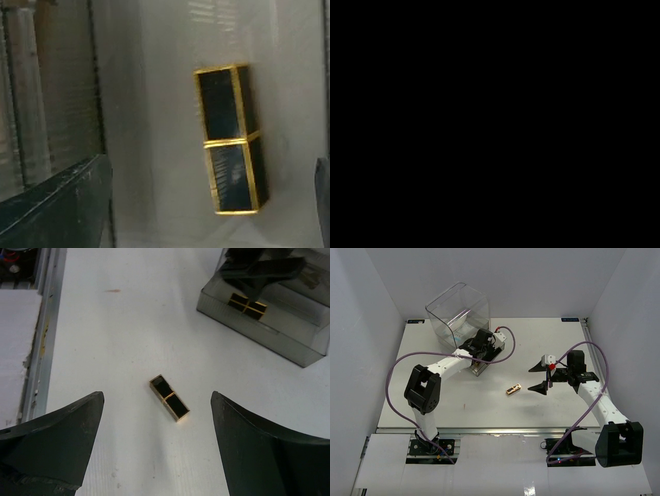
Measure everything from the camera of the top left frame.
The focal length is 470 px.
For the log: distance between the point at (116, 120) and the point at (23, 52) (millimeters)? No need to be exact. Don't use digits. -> One hundred twelve millimetres
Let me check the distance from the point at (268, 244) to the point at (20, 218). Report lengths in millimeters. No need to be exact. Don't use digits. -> One hundred eighty-seven millimetres
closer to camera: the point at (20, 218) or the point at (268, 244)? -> The point at (20, 218)
